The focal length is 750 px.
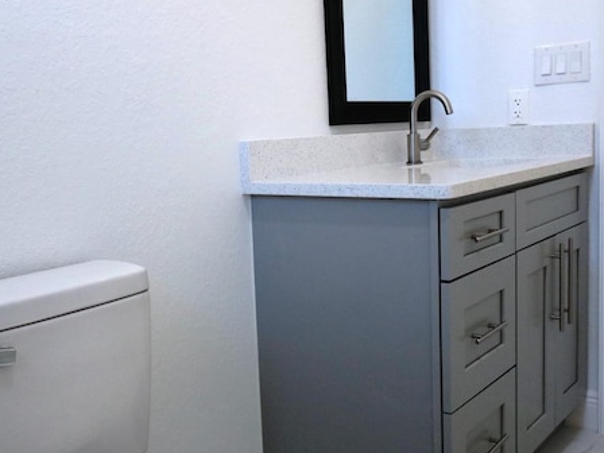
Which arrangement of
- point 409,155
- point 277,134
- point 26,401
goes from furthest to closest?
point 409,155
point 277,134
point 26,401

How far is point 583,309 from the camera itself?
2.27 meters

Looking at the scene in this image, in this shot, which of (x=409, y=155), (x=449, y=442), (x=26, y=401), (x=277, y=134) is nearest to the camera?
(x=26, y=401)

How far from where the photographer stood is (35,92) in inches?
51.3

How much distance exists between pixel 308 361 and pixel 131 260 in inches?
19.4

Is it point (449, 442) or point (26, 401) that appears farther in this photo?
point (449, 442)

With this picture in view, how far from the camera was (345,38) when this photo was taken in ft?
6.86

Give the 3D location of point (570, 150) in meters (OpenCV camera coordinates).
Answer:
(0.80, -0.23, 2.26)

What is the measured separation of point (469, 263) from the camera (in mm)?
1578

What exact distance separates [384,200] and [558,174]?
76cm

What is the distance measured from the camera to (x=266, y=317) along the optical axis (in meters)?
1.81

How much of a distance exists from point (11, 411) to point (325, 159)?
1.13m

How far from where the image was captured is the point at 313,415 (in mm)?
1739

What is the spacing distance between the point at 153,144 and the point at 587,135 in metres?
1.34

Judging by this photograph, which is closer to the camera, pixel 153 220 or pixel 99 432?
pixel 99 432

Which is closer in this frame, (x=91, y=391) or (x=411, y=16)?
(x=91, y=391)

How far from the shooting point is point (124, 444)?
1286 millimetres

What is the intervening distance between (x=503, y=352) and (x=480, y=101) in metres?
0.96

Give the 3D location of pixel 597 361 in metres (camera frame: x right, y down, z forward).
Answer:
(0.90, 0.41, 2.31)

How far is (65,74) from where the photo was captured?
1357 millimetres

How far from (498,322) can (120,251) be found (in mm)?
871

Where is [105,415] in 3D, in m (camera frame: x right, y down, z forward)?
(-0.33, 0.32, 1.24)

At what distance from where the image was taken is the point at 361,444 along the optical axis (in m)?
1.67
